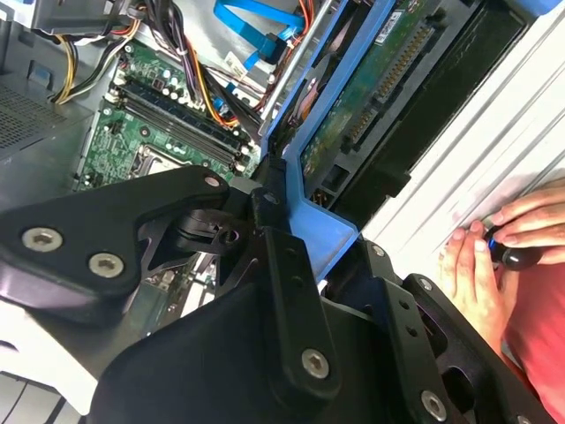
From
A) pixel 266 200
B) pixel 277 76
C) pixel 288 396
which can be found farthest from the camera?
pixel 277 76

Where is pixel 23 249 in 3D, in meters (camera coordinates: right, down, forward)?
(-0.047, 0.007, 0.063)

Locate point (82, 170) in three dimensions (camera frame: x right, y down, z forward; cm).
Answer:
(-23.8, -4.6, 41.5)

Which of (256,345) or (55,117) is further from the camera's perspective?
(55,117)

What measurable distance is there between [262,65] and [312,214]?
0.23 meters

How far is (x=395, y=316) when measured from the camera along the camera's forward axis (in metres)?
0.09

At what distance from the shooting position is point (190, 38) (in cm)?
35.7

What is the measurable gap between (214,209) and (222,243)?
0.45 inches

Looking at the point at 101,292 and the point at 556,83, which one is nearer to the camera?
the point at 101,292

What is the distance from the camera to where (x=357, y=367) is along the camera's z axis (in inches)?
3.11

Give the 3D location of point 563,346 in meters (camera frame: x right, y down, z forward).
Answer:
(0.401, 0.195, 0.491)

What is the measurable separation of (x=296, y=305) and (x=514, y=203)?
436 millimetres

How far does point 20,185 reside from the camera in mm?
310

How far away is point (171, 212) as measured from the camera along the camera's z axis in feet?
0.32

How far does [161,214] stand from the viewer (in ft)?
0.30

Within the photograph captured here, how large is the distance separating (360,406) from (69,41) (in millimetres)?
382

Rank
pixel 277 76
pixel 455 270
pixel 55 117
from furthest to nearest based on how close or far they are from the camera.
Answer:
pixel 455 270, pixel 55 117, pixel 277 76

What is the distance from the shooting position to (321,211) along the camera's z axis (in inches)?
4.90

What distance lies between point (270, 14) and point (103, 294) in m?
0.24

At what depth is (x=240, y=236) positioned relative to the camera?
116 mm

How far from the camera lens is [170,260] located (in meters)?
0.11

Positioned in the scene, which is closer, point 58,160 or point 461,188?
point 58,160

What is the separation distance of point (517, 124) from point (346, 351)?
1.381ft
